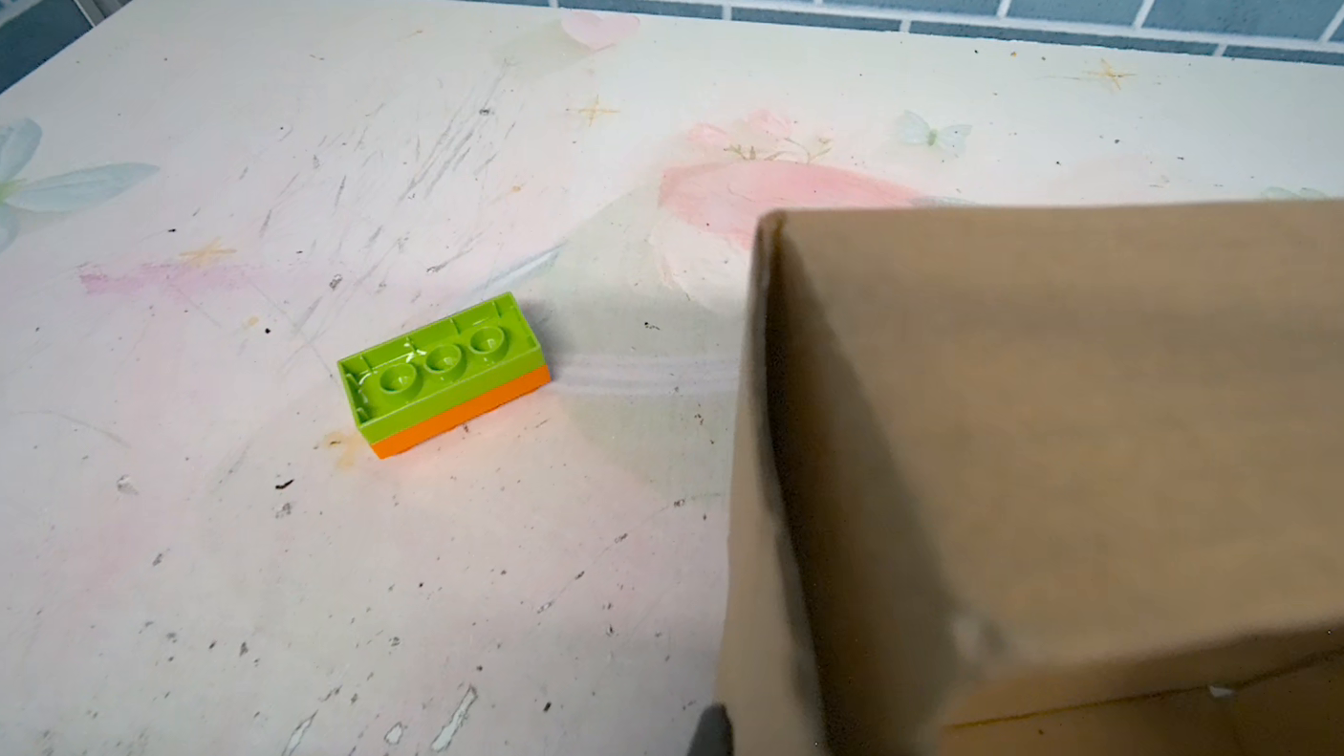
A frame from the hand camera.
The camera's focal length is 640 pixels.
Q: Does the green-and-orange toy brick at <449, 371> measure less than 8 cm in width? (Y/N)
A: Y.
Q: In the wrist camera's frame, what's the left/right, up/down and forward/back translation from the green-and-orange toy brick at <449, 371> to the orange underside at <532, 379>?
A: 2.5 cm to the right, 0.4 cm down, 1.6 cm forward.
